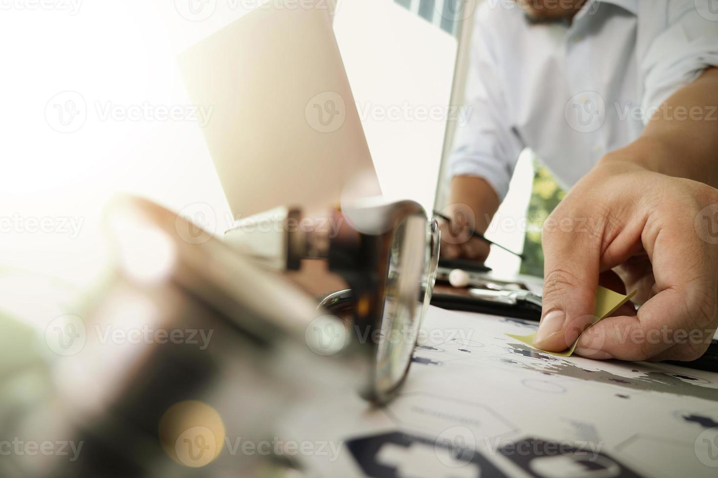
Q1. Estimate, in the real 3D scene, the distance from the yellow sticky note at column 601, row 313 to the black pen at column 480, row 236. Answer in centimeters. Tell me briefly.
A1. I'd say 32.7 cm.

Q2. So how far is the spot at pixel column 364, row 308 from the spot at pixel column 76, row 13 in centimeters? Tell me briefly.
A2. They're about 30.5 cm apart.

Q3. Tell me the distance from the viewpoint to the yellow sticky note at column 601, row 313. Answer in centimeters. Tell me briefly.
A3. Roughly 24.8 cm.

